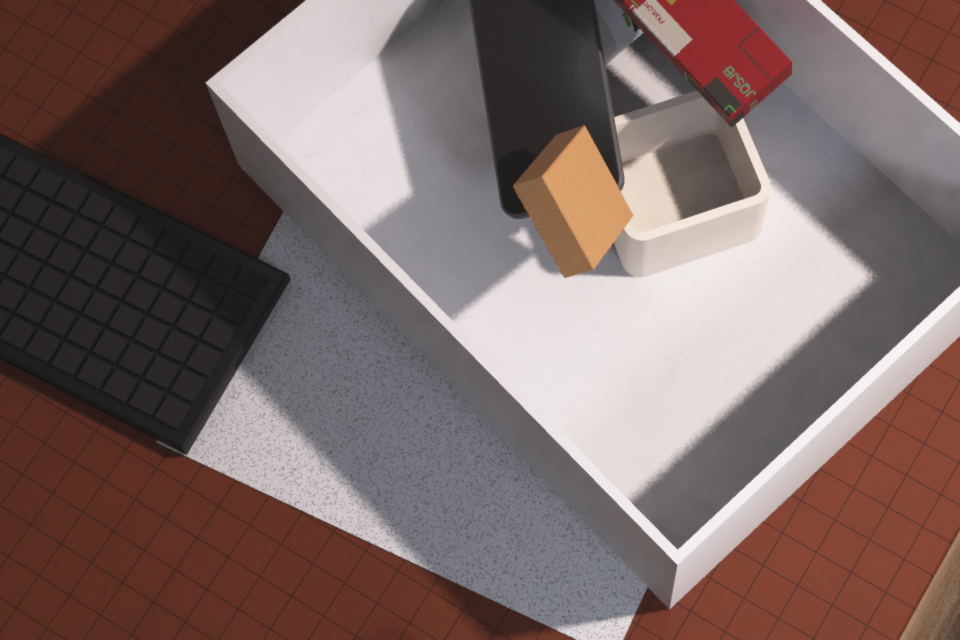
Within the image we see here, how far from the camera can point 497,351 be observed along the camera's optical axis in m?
1.252

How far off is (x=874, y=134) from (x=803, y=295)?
0.109 meters

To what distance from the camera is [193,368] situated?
1243 mm

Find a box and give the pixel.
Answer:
(573, 201)

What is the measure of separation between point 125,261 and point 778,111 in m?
0.429

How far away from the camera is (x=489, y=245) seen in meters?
1.276

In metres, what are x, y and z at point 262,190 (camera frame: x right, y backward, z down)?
(-0.141, -1.301, -0.084)

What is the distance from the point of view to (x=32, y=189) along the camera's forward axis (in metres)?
1.290

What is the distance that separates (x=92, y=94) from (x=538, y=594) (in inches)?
17.61

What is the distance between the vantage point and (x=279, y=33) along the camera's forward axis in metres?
1.204

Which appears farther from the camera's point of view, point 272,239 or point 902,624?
point 272,239

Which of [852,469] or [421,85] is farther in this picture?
[421,85]

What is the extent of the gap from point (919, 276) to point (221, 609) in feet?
1.565

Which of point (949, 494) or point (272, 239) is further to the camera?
point (272, 239)

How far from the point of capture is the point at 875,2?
1.323 meters

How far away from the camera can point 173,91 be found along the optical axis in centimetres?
132.8

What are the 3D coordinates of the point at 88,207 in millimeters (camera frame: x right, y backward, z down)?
(-250, -1283, -72)

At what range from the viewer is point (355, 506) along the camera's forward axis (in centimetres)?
122.6
